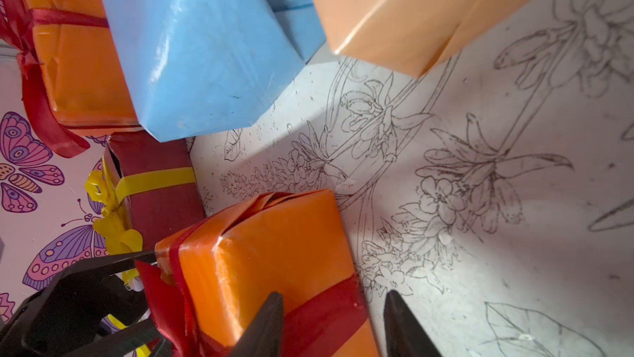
Coming at the yellow ribbon at (123, 240) from the side opposite the gripper: is that from the right or left in the image?
Left

If the camera image were mistakenly flipped horizontally, would the red ribbon bow at (67, 144) appear to the left or right of the gripper?
Right

